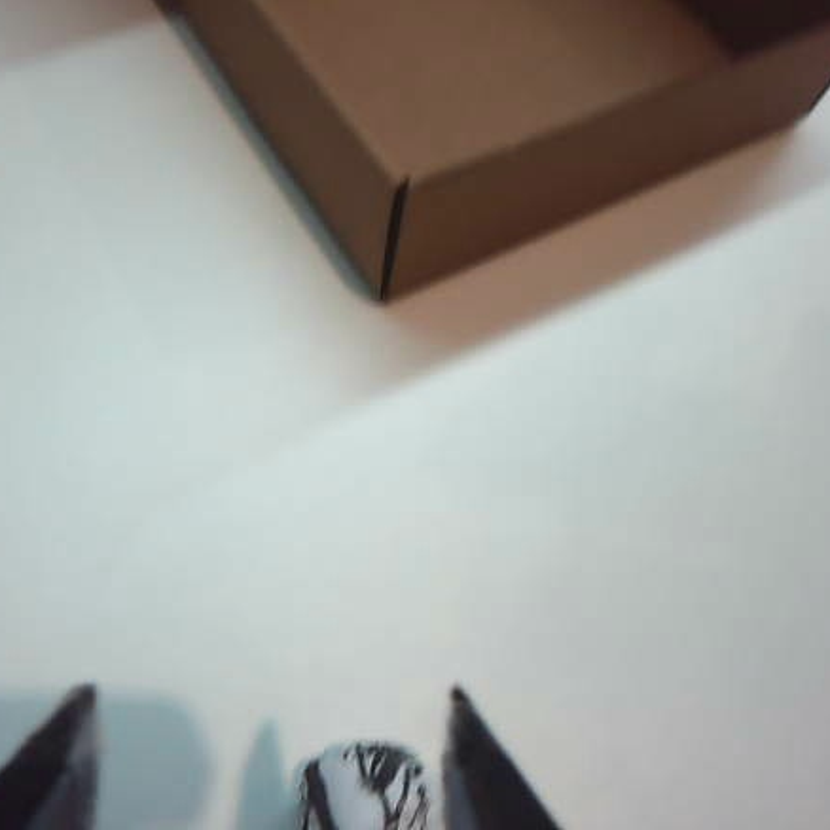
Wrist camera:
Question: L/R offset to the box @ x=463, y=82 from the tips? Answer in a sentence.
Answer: The left/right gap between the gripper fingers and the box @ x=463, y=82 measures 2.0 in to the right.

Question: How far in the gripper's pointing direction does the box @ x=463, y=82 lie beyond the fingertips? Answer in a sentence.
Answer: The remaining forward travel before the fingers are even with the box @ x=463, y=82 is 12.0 in.

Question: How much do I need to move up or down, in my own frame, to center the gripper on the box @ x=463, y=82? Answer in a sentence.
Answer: In the gripper's own frame, the box @ x=463, y=82's up/down displacement from the approach line is 0.5 in up.

